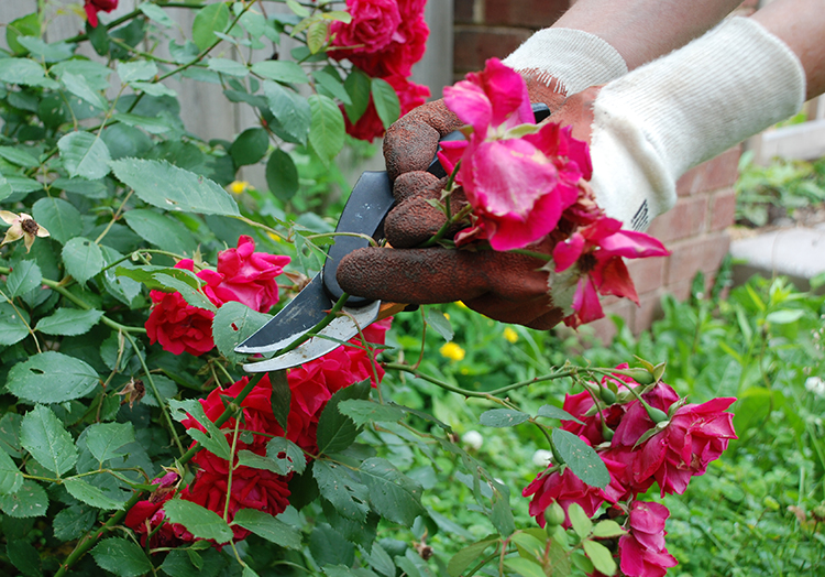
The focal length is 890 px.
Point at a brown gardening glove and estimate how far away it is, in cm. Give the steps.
Position in the image: (421, 220)
Edges: (430, 302), (527, 77)
Size in the image = √((527 - 430)² + (302 - 77)²) = 245 px
Real size ≈ 12.1 cm
Depth = focal length × real size / size in the image = 890 × 12.1 / 245 = 44.0 cm
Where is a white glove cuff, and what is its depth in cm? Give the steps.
Position in the image: (688, 115)
Edges: (593, 187), (782, 42)
Size in the image = √((782 - 593)² + (187 - 42)²) = 238 px
Real size ≈ 13.1 cm
Depth = focal length × real size / size in the image = 890 × 13.1 / 238 = 49.0 cm
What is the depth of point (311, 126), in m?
0.683
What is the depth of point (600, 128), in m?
0.473
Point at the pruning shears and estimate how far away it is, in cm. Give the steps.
Position in the image: (327, 284)
Edges: (267, 370), (538, 104)
Size in the image = √((538 - 267)² + (370 - 104)²) = 380 px
Real size ≈ 20.7 cm
Depth = focal length × real size / size in the image = 890 × 20.7 / 380 = 48.5 cm
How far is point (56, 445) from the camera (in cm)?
44.9
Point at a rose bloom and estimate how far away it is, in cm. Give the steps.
Position in the image: (512, 162)
Edges: (481, 72), (538, 239)
Size in the image = √((538 - 481)² + (239 - 72)²) = 176 px
Real size ≈ 7.1 cm
Depth = focal length × real size / size in the image = 890 × 7.1 / 176 = 35.9 cm
